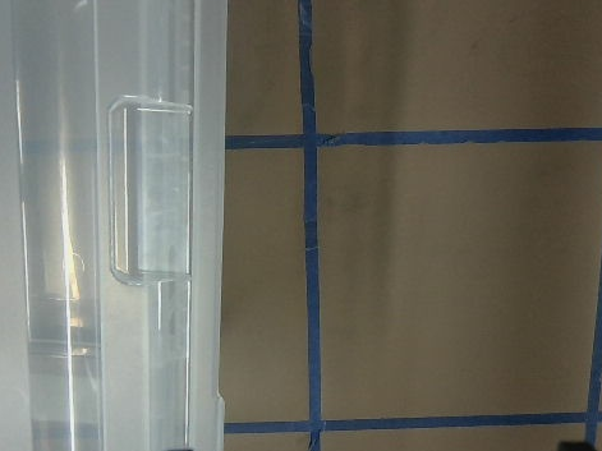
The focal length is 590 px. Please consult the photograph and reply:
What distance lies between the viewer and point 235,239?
468 mm

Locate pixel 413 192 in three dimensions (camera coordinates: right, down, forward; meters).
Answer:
(0.088, -0.026, 0.459)

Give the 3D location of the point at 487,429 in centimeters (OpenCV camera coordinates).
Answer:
(16.0, 17.6, 49.6)

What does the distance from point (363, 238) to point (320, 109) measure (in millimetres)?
106

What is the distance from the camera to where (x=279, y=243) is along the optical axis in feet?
1.536

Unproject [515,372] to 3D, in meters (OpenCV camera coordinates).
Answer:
(0.181, 0.124, 0.485)

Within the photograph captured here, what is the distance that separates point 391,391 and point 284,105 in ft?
0.822

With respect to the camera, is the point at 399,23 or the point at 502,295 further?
the point at 502,295

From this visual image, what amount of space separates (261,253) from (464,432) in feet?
0.766

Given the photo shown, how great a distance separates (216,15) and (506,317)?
33.4cm

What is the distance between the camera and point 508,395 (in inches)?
19.28

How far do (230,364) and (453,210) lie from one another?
0.723 feet

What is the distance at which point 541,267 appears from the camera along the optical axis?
0.468 metres

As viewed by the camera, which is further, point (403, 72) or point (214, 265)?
point (403, 72)

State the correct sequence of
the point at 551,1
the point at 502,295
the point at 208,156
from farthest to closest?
the point at 502,295
the point at 551,1
the point at 208,156

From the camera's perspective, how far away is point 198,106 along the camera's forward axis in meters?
0.282

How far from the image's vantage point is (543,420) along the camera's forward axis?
0.493 m

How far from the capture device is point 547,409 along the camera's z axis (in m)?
0.491

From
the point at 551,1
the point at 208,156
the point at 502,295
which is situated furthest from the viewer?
the point at 502,295

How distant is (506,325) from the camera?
0.478 metres

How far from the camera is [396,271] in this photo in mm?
471

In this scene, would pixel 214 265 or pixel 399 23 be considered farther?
pixel 399 23

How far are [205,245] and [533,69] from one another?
0.295 m
